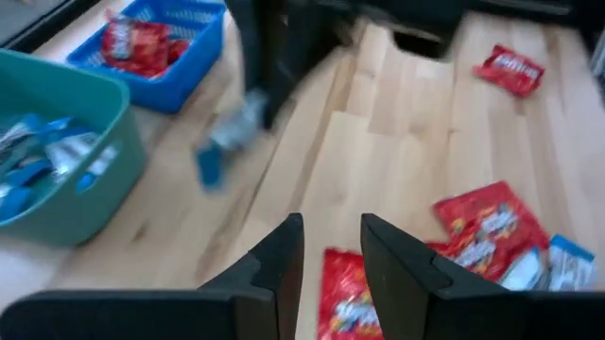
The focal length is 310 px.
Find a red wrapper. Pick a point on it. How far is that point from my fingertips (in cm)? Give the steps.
Where the fingertips would meet: at (333, 226), depth ≈ 11.0 cm
Red wrapper: at (509, 69), depth ≈ 38.8 cm
Forward = object depth - fingertip depth = 38.8 - 11.0 = 27.8 cm
Right of the fingertips ≈ 25.1 cm
Down from the fingertips ≈ -15.2 cm
Distance = sqrt(forward^2 + right^2 + down^2) = sqrt(27.8^2 + 25.1^2 + (-15.2)^2) = 40.4 cm
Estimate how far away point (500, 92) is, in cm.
38.2
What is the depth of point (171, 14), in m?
0.395
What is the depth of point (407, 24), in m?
0.136
